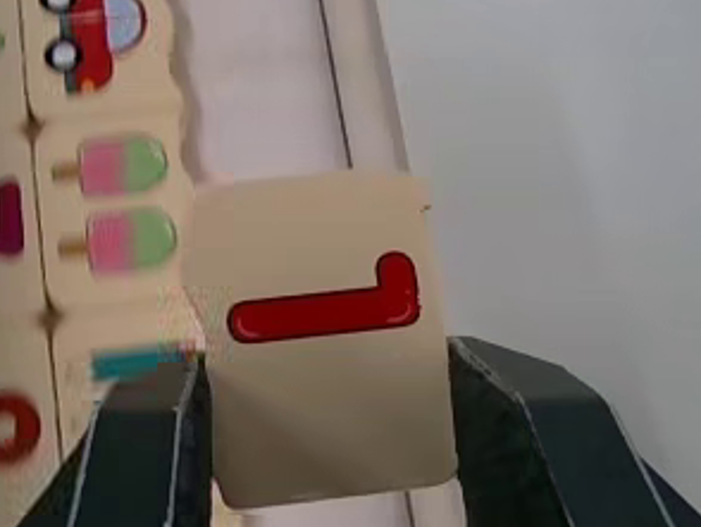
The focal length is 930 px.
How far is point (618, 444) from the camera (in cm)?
7.2
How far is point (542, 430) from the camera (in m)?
0.074
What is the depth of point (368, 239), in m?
0.098
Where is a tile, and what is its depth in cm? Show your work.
Pixel: (311, 270)
Endpoints: (298, 179), (337, 496)
Size in the image = √((337 − 298)² + (496 − 179)²) = 319 px
True size ≈ 3.4 cm
Distance = focal length × true size / size in the image = 930 × 3.4 / 319 = 9.9 cm
